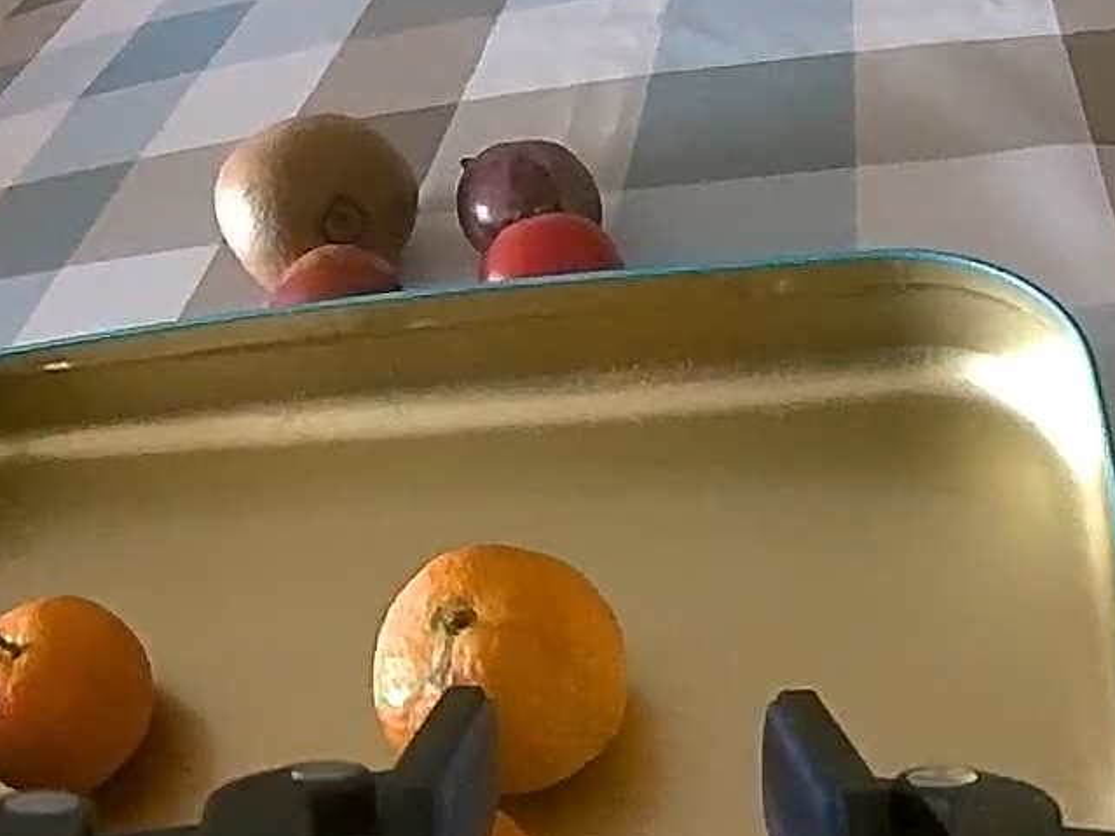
Drawing a vertical line through the brown pear-shaped fruit near <321, 180>, how many of the brownish-red round fruit near <545, 243> and the brown pear-shaped fruit near <321, 180> lie strictly to its left in the picture: none or one?
Answer: none
If the left and right halves of the photo were swapped, would the brown pear-shaped fruit near <321, 180> end up in the right half?
Answer: yes
